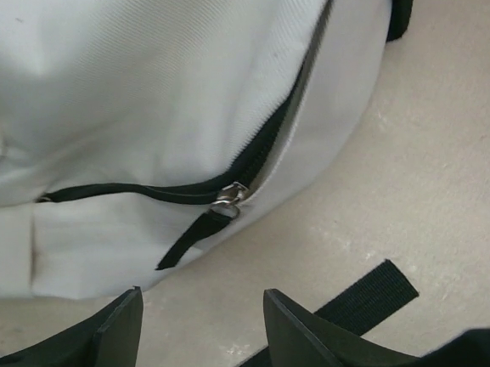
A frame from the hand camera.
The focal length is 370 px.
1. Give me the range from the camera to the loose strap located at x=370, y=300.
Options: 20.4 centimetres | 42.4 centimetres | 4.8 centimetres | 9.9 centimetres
20.4 centimetres
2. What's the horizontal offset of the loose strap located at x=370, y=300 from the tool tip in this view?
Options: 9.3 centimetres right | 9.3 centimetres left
9.3 centimetres right
